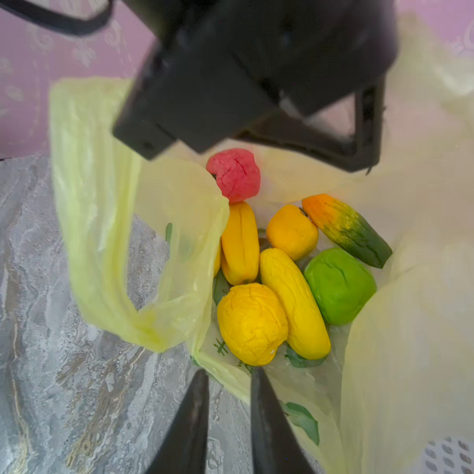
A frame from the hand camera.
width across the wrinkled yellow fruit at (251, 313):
2.5 inches
